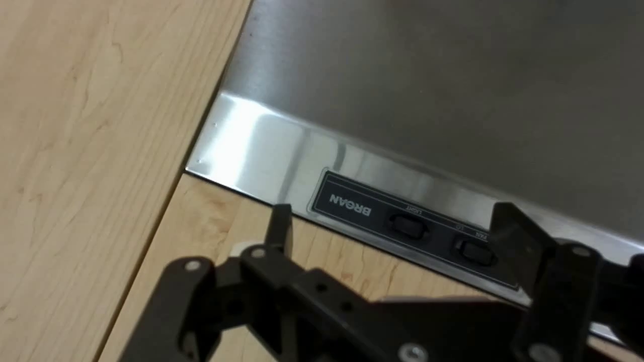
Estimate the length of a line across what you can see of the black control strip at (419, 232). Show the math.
Actual size ≈ 2.9 cm
Edge pixels: (413, 249), (428, 209)
Size in the image = √((428 - 413)² + (249 - 209)²) = 43 px
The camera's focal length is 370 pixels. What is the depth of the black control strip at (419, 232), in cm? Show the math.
Depth = focal length × actual size / size in the image = 370 × 2.9 / 43 = 25.0 cm
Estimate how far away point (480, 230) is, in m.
0.246
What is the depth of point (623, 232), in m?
0.234
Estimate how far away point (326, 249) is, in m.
0.252
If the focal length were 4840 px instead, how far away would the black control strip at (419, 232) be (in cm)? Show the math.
Depth = focal length × actual size / size in the image = 4840 × 2.9 / 43 = 326.4 cm
